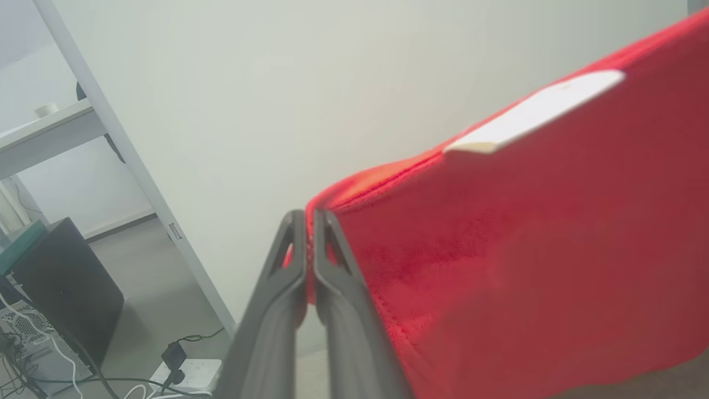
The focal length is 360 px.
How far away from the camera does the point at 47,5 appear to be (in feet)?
1.361

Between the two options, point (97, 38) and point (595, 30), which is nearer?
point (97, 38)

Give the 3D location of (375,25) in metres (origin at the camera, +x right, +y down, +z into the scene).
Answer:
(0.030, -0.254, 0.515)

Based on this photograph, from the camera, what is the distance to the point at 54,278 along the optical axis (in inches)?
42.02

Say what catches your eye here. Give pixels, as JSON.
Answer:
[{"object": "white label", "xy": [534, 113]}]

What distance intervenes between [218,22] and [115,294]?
1.502 meters

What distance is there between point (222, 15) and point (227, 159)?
21.6cm

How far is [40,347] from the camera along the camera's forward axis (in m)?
1.004

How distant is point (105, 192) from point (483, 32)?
262.2 cm

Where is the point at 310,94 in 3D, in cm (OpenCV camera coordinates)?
(-6.9, -16.0, 54.1)

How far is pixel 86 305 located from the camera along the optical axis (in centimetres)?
123.6

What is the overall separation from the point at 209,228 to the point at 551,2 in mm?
657

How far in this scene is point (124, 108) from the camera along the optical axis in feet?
1.635

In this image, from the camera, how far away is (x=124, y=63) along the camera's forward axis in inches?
18.42

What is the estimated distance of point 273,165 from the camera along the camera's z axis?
0.581 metres

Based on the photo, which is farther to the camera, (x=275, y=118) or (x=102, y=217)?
(x=102, y=217)

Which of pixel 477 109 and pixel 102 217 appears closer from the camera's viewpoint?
pixel 477 109

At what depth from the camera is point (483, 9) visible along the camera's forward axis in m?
0.535
